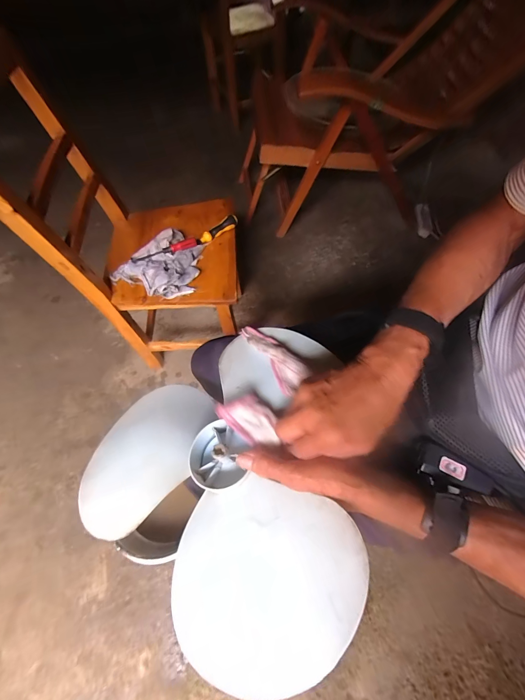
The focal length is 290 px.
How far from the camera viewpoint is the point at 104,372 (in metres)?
1.005

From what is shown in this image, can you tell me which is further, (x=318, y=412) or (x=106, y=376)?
(x=106, y=376)

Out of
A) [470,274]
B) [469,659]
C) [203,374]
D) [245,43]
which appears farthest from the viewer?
[245,43]

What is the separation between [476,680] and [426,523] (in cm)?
78.2

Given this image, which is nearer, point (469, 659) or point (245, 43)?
point (469, 659)

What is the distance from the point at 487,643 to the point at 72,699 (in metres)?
0.961

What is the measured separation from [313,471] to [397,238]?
1.222 meters

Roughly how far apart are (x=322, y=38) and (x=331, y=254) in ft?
2.535

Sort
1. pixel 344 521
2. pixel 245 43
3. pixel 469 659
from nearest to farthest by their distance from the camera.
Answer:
pixel 344 521 → pixel 469 659 → pixel 245 43

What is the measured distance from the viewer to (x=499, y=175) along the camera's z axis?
138.1 centimetres

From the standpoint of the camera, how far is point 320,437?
10.62 inches

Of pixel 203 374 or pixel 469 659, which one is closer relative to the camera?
pixel 203 374

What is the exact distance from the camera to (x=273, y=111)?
3.972 feet

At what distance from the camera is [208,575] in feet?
0.984

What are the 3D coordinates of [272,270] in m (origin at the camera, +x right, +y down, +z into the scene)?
(0.039, -0.323, 1.177)

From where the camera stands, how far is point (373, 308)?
50.1cm

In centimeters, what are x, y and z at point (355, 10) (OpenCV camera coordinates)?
(33.6, -122.3, 104.4)

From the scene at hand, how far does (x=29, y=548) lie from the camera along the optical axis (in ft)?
2.527

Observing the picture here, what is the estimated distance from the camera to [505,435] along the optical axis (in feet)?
0.937

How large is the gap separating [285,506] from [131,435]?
228 millimetres

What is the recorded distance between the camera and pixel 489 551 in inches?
10.05

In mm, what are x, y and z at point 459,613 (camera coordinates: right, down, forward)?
(482, 646, 711)

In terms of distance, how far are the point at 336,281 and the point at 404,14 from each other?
3.477ft
